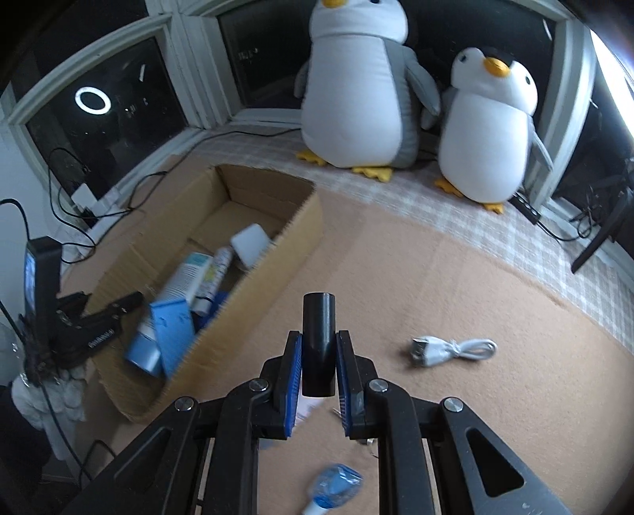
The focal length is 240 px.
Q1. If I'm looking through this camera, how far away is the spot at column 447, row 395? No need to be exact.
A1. 16 cm

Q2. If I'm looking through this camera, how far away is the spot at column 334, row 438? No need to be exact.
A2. 16 cm

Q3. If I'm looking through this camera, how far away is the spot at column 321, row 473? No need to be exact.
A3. 14 cm

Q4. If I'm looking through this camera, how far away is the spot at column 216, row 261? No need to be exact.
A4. 23 cm

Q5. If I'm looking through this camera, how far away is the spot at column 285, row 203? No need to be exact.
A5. 26 cm

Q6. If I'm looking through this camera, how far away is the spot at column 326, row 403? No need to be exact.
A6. 17 cm

